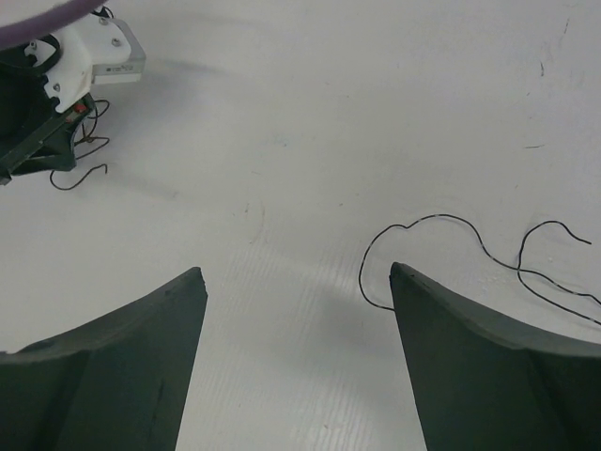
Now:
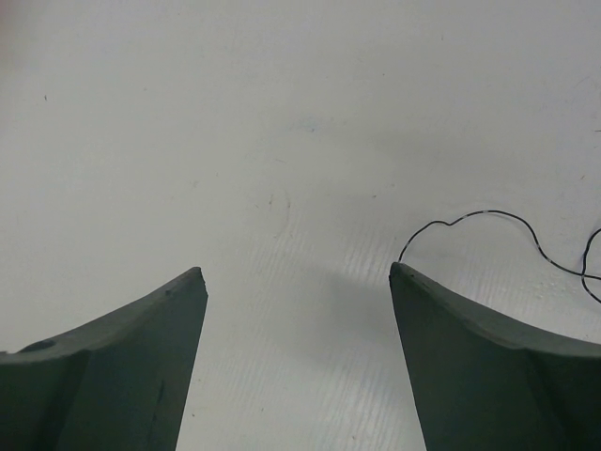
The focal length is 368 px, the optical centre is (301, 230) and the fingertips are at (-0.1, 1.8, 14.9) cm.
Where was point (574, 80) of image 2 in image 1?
[507, 105]
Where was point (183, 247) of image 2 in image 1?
[161, 255]
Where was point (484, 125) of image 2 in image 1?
[434, 141]
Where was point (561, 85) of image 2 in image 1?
[497, 108]
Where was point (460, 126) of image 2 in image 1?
[414, 142]
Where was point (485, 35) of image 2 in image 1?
[435, 65]
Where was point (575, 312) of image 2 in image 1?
[514, 302]
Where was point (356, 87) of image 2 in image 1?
[325, 108]
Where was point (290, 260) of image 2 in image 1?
[265, 265]
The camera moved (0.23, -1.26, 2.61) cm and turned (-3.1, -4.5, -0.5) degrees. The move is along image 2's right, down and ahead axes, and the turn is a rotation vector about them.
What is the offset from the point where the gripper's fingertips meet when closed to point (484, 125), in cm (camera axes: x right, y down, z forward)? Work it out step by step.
In image 1: (434, 141)
Lens distortion: small
Corrected for the turn = (434, 141) rotated by (3.1, 4.5, 0.5) degrees = (471, 118)
Disparity in x = 471 - 484 = -13 px
Pixels from centre = 471 - 301 = 170 px
Depth = (focal length * move right - pixels from centre * move ahead) / disparity = (368 * 0.23 - 170 * 2.61) / (-13) = (84.64 - 443.7) / (-13) = -359.06 / (-13) = 27.6 cm
Right of the camera = (x - centre x) * depth / focal length = (484 - 301) * 27.6 / 368 = 13.7 cm
Down from the camera = (y - centre y) * depth / focal length = (125 - 230) * 27.6 / 368 = -7.9 cm
From the fingertips = (right, down, depth) - fingertips = (13.7, -7.9, 27.6) - (-0.1, 1.8, 14.9) = (13.8, -9.7, 12.7) cm
Would the fingertips close on that exact spot? no
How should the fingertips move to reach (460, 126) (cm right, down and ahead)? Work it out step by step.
In image 1: (414, 142)
Lens distortion: small
Corrected for the turn = (414, 142) rotated by (3.1, 4.5, 0.5) degrees = (449, 119)
Disparity in x = 449 - 460 = -11 px
Pixels from centre = 449 - 301 = 148 px
Depth = (focal length * move right - pixels from centre * move ahead) / disparity = (368 * 0.23 - 148 * 2.61) / (-11) = (84.64 - 386.28) / (-11) = -301.64 / (-11) = 27.4 cm
Right of the camera: about 12.0 cm
Down from the camera: about -7.8 cm
From the fingertips = (right, down, depth) - fingertips = (12.0, -7.8, 27.4) - (-0.1, 1.8, 14.9) = (12.1, -9.6, 12.5) cm
Would the fingertips close on that exact spot? no
